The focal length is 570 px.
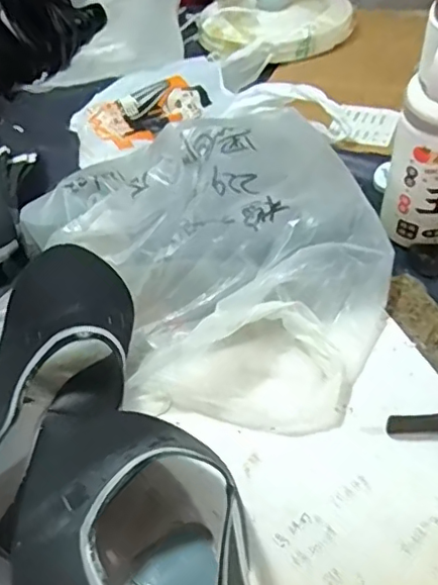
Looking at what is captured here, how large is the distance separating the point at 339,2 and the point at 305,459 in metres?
0.825

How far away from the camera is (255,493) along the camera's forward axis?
1.301 feet

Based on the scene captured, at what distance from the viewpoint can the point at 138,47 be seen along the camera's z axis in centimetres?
96.8

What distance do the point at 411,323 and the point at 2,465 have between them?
360mm

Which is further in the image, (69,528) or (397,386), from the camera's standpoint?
(397,386)

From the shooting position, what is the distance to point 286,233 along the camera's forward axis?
0.523 m

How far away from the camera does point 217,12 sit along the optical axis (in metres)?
0.984

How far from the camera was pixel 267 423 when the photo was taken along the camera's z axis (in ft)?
1.441

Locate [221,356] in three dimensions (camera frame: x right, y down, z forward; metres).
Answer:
(0.002, 0.055, 0.484)

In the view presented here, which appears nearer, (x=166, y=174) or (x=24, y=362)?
(x=24, y=362)

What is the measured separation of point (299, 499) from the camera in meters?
0.395

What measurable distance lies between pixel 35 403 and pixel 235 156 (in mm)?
300

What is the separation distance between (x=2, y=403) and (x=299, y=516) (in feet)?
0.777

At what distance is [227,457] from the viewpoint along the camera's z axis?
41.5cm

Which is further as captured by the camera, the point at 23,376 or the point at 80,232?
the point at 80,232

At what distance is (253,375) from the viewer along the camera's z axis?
0.467 m

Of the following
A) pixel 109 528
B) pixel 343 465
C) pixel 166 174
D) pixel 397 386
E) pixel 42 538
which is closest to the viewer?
pixel 42 538

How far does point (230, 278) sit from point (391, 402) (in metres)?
0.170

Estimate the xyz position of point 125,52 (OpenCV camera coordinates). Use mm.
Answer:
(-153, -380, 966)

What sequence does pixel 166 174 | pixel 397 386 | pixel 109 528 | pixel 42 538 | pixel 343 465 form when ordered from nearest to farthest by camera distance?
pixel 42 538, pixel 109 528, pixel 343 465, pixel 397 386, pixel 166 174

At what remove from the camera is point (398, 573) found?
358mm

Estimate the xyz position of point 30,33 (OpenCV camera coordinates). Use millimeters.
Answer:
(-306, -412, 959)

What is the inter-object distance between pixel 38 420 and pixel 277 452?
189 millimetres
